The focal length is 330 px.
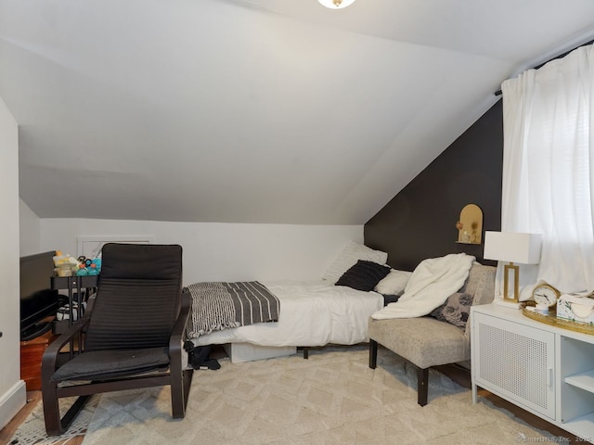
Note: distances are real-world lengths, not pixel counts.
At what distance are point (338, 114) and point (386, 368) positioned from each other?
2.26 metres

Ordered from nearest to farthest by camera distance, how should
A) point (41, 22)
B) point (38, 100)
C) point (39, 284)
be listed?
point (41, 22), point (38, 100), point (39, 284)

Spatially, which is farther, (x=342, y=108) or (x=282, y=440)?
(x=342, y=108)

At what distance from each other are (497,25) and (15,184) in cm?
336

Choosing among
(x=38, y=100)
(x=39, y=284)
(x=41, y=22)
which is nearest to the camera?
(x=41, y=22)

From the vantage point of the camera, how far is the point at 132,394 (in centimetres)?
245

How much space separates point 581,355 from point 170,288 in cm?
278

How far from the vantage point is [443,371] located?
9.43 ft

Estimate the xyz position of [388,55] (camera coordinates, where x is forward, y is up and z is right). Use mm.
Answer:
(2385, 1206, 658)

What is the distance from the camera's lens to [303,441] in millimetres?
1919

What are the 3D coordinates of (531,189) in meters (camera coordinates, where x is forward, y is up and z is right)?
(2.41, 0.24, 1.71)

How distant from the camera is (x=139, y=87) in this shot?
7.80ft

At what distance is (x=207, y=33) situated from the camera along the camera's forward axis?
2.10 meters

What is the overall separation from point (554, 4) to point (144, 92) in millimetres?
2646

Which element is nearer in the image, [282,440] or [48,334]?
[282,440]

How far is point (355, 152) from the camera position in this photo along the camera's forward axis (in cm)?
334

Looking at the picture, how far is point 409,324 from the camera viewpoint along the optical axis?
2.61m

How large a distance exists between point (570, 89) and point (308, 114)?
183cm

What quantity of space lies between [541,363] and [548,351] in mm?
86

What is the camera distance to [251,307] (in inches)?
117

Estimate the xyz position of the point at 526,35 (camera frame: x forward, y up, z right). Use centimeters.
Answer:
(218, 123, 151)

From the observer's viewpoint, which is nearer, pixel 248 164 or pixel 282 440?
pixel 282 440

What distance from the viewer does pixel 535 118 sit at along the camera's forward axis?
242cm
